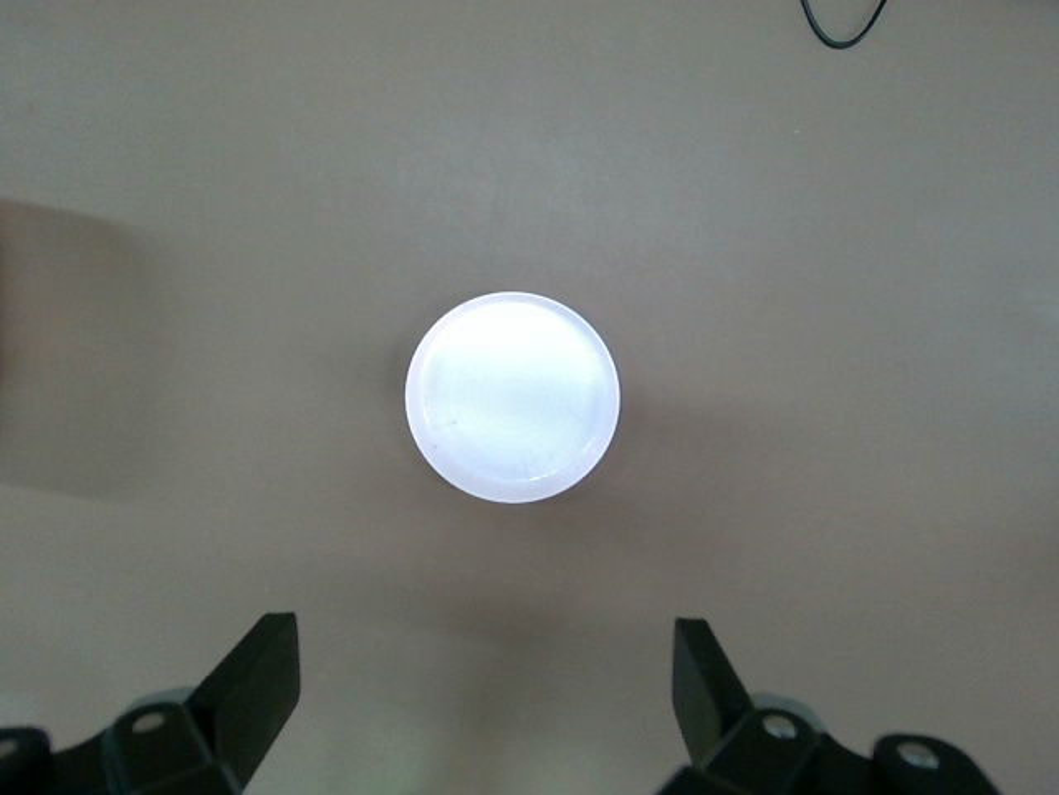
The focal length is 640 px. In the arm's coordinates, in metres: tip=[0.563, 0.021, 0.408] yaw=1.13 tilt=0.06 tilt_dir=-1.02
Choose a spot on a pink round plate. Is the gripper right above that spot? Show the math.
Pink round plate: at (512, 398)
Spot straight below the gripper: (531, 392)
Error right in the image ≈ -0.018 m
Error up in the image ≈ -0.005 m
Image right, in the arm's axes = (cos(yaw), sin(yaw)) = (cos(1.13), sin(1.13)) = (0.427, 0.904)
Image up, in the arm's axes = (-sin(yaw), cos(yaw)) = (-0.904, 0.427)
Move = error right × image right + error up × image up = -0.018 × (0.427, 0.904) + (-0.005) × (-0.904, 0.427) = (-0.003, -0.018) m
Goal = tip + move = (0.563, 0.021) + (-0.003, -0.018) = (0.560, 0.003) m
Distance to move = √((-0.003)² + (-0.018)²) = 0.018 m
Lined up (within 0.02 m)? 0.018 < 0.02, so yes
